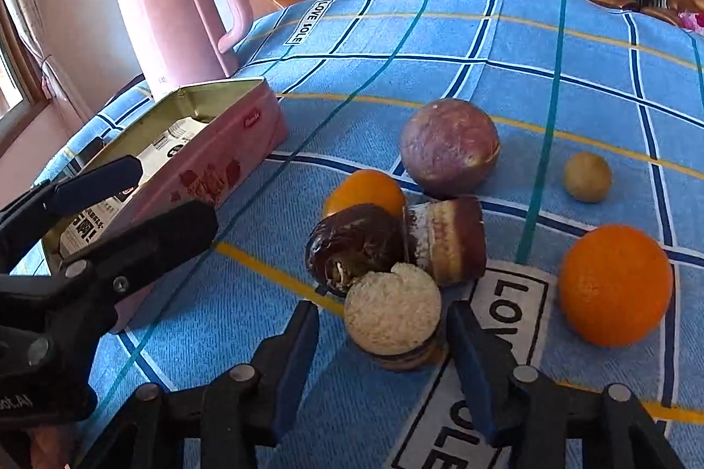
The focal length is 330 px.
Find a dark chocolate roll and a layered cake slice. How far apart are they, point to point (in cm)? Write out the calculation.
Dark chocolate roll: at (350, 246), depth ≈ 11.5 cm
Layered cake slice: at (447, 240), depth ≈ 11.7 cm
Gap in the image plane ≈ 3.4 cm
Depth gap = 11.7 - 11.5 = 0.2 cm
Straight-line distance = √(gap in the image plane² + depth gap²) = √(3.4² + 0.2²) = 3.4 cm
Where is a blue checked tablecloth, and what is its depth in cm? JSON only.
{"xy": [620, 78], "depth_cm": 21.4}
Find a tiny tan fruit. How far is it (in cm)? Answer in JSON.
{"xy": [586, 177], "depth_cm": 14.1}
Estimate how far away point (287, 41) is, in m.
0.380
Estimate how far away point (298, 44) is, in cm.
36.6
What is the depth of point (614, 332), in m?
0.090
